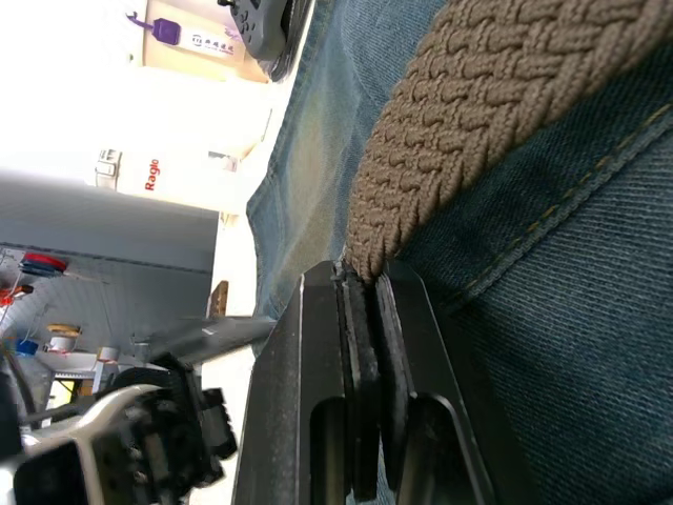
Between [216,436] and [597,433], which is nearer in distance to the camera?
[597,433]

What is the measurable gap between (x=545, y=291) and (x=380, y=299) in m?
0.034

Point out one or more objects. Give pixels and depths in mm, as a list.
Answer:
- woven brown braided belt [473,116]: 66 mm

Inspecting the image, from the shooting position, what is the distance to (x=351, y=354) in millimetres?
63

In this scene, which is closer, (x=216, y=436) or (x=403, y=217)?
(x=403, y=217)

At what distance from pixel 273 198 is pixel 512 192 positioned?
0.330 metres

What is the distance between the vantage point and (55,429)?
0.162 metres

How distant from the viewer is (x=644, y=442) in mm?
65

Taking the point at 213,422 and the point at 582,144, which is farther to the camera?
the point at 213,422

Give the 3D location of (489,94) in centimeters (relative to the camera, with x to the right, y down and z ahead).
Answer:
(2.4, -2.5, 6.5)

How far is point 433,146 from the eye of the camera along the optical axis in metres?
0.072

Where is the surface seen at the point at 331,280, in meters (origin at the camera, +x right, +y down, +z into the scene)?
(-0.001, 0.006, 0.075)

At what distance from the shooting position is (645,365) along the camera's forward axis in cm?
6.6

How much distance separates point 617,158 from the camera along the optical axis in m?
0.070

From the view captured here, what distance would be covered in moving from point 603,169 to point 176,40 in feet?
1.972

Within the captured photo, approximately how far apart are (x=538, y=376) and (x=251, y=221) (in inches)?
15.83

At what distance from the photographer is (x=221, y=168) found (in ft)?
2.066

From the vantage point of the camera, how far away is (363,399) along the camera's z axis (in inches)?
2.36
